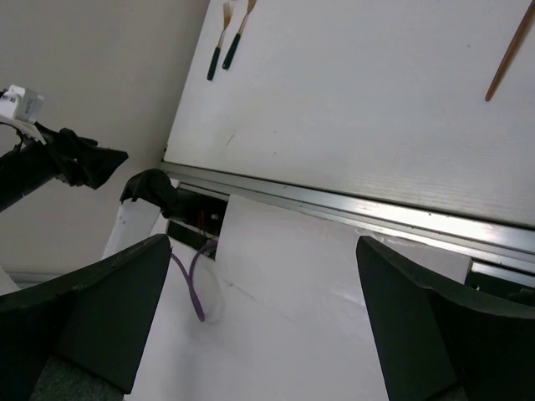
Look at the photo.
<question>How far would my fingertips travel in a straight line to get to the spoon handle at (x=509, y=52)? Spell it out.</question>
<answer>thirty-seven centimetres</answer>
